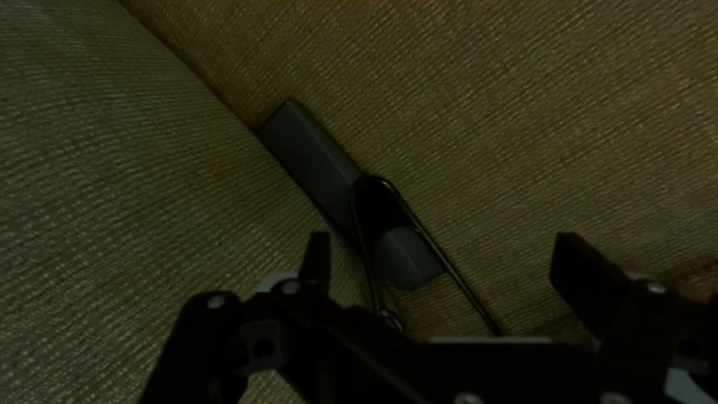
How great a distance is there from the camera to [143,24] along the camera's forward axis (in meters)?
0.329

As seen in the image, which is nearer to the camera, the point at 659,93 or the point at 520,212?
the point at 659,93

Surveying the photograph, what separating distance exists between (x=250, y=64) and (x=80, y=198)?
0.167 meters

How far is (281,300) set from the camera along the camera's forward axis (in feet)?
0.359

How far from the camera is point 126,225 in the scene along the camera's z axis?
0.198 metres

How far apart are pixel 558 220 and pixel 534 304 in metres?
0.074

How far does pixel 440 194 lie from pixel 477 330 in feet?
0.404

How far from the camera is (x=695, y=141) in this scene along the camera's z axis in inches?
9.90

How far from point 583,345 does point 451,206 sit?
0.145 m

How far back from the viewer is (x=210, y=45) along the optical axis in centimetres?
31.8

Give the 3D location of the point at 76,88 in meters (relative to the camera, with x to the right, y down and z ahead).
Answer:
(-0.159, -0.064, 0.230)

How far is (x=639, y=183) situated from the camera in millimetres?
269

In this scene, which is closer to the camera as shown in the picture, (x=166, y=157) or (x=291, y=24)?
(x=166, y=157)

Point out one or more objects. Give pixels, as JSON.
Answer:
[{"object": "black coat hanger", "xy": [449, 265]}]

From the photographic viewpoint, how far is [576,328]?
31.6 centimetres

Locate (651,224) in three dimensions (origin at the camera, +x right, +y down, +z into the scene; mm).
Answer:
(195, 14, 277)

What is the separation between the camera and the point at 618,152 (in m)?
0.264
